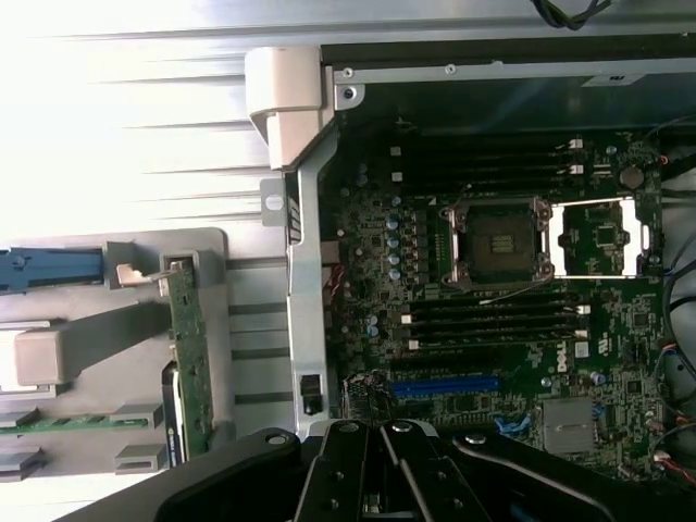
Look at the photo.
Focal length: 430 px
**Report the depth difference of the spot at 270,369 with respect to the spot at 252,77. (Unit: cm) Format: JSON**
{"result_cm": 16.9}

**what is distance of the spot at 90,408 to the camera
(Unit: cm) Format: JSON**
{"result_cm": 36.5}

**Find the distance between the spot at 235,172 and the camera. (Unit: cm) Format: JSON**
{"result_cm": 36.9}

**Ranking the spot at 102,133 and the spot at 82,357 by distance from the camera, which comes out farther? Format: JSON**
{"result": "spot at 102,133"}

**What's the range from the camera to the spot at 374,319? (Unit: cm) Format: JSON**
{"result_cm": 34.9}

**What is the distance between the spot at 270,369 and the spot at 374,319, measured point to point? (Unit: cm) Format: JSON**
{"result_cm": 10.5}

